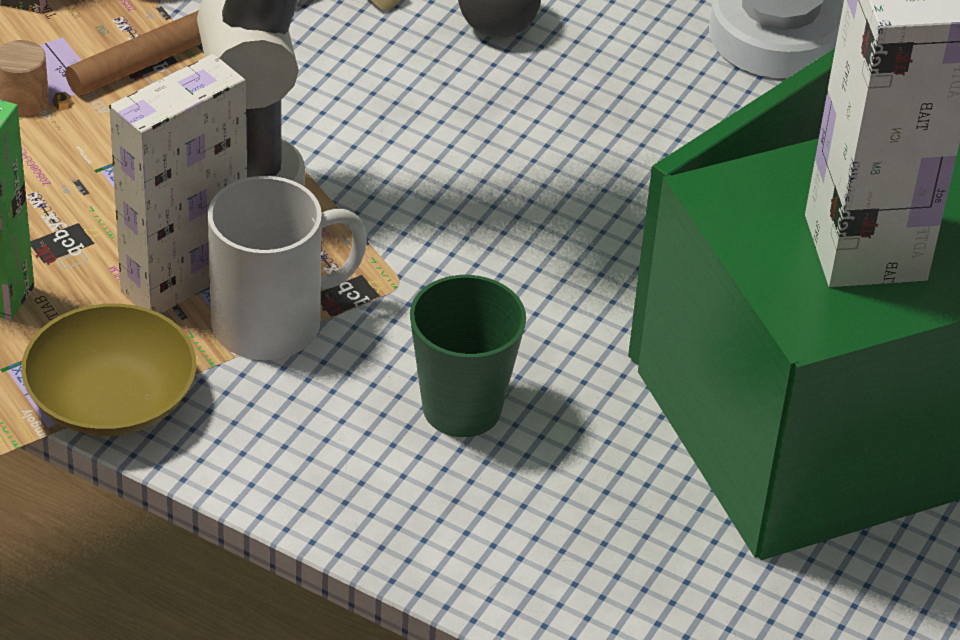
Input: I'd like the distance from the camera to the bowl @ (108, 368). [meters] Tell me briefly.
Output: The z-distance from the camera to the bowl @ (108, 368) is 1.90 meters.
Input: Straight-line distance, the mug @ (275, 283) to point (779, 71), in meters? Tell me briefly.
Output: Going straight from the mug @ (275, 283) to point (779, 71) covers 0.51 meters.
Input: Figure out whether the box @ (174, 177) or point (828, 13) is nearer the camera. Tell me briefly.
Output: The nearer to the camera, of point (828, 13) and the box @ (174, 177), is the box @ (174, 177).
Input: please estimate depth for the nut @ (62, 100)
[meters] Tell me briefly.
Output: The distance between the lens and the nut @ (62, 100) is 2.11 meters.
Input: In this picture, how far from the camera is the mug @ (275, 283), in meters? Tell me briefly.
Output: The mug @ (275, 283) has a depth from the camera of 1.87 meters.
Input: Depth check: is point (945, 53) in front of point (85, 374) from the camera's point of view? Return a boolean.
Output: True
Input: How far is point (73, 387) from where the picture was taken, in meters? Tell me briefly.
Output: In camera coordinates, point (73, 387) has a depth of 1.89 meters.
